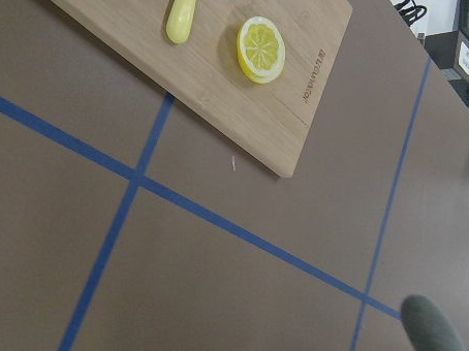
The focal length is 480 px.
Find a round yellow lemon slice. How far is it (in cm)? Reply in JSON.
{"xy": [260, 46], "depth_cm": 46.7}
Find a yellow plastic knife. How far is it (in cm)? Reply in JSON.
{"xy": [180, 20], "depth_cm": 41.5}
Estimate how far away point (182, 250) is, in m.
0.45
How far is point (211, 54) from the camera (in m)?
0.45
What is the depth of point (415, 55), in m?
0.74
